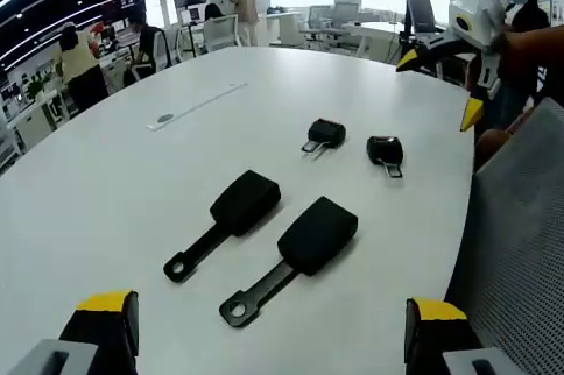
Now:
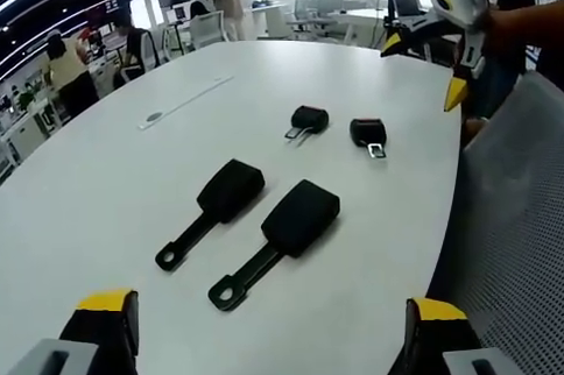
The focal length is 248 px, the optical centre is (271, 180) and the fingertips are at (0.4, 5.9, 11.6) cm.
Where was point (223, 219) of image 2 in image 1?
[236, 232]
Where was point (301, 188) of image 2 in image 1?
[319, 205]
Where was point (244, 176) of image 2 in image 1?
[260, 189]
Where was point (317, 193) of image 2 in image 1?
[335, 212]
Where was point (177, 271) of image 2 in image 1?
[187, 283]
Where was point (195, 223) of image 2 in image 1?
[207, 234]
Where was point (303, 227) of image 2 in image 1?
[320, 246]
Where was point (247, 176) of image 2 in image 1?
[264, 189]
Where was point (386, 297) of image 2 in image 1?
[399, 319]
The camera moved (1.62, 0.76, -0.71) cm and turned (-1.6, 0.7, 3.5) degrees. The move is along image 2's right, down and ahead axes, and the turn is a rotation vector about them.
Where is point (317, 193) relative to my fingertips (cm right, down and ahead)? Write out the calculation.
In image 1: (335, 212)
Lens distortion: too large to triangulate
Depth: about 24.8 cm
Right of the camera = (x - centre x) * depth / focal length = (317 - 271) * 24.8 / 248 = 4.6 cm
Down from the camera = (y - centre y) * depth / focal length = (193 - 180) * 24.8 / 248 = 1.3 cm
From the fingertips = (right, down, depth) - fingertips = (4.6, 1.3, 24.8) - (0.4, 5.9, 11.6) = (4.2, -4.6, 13.2) cm
Between the fingers? no
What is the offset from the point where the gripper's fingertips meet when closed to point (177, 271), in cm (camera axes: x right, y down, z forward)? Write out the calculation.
In image 1: (187, 283)
Lens distortion: too large to triangulate
Depth: about 23.6 cm
Right of the camera: about -9.8 cm
Down from the camera: about 9.6 cm
From the fingertips = (right, down, depth) - fingertips = (-9.8, 9.6, 23.6) - (0.4, 5.9, 11.6) = (-10.2, 3.7, 12.0) cm
Between the fingers? no
